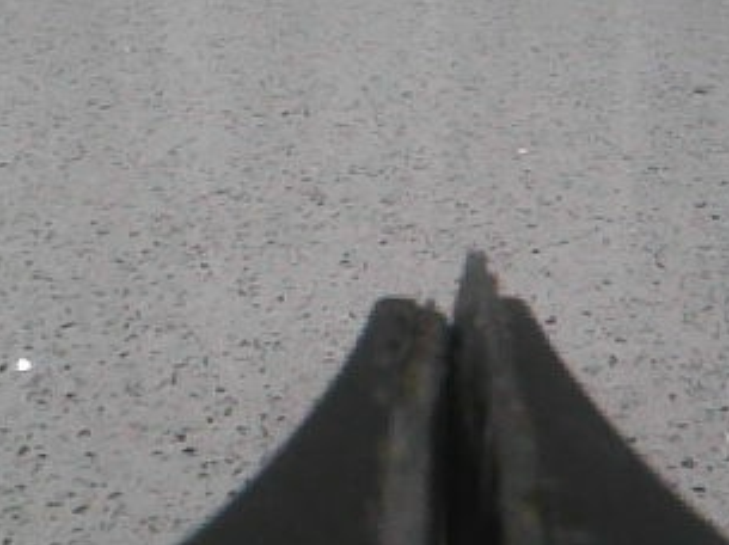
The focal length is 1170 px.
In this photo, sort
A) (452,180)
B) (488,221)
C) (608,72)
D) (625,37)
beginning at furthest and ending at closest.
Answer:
(625,37) > (608,72) > (452,180) > (488,221)

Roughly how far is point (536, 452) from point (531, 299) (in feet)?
0.668

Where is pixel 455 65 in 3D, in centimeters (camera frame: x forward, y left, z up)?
(42.5, -3.3, 7.6)

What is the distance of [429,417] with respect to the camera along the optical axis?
96 millimetres

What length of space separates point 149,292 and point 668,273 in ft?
0.426

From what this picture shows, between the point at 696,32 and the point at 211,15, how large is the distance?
0.198 metres

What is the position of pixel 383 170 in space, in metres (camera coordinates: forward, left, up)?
(0.351, -0.006, 0.030)

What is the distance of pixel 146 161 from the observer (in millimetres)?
355

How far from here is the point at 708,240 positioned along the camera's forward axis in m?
0.313

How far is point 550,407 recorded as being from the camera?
0.309 ft

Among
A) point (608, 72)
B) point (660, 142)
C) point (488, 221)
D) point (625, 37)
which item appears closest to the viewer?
point (488, 221)

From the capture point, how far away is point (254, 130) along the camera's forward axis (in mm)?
376

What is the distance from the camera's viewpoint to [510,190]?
340 millimetres

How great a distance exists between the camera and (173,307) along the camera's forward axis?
287 millimetres

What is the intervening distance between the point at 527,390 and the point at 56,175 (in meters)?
0.272

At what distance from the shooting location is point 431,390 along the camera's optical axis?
0.100 meters

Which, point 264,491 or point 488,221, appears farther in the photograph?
point 488,221

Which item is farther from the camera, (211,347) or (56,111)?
(56,111)

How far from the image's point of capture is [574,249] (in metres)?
0.309

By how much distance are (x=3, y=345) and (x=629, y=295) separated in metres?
0.147

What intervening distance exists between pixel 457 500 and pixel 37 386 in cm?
17.6

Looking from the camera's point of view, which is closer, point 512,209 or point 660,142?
point 512,209

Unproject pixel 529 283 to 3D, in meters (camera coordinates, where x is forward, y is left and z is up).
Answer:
(0.295, -0.041, -0.003)
